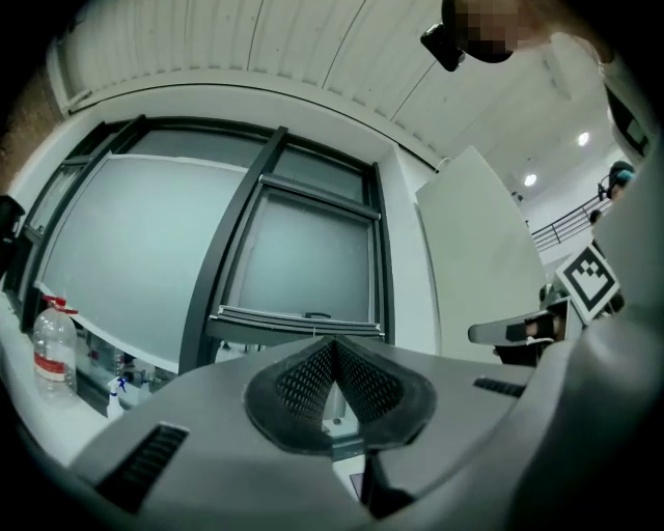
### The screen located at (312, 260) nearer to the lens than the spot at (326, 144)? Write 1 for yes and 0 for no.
1

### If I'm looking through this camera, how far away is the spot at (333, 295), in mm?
851 millimeters

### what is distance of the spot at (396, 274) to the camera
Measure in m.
0.883 meters

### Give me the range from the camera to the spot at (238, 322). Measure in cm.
56.7 centimeters

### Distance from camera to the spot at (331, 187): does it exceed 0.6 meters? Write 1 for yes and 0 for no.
1

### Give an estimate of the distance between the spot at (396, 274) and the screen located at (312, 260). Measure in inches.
19.5 inches

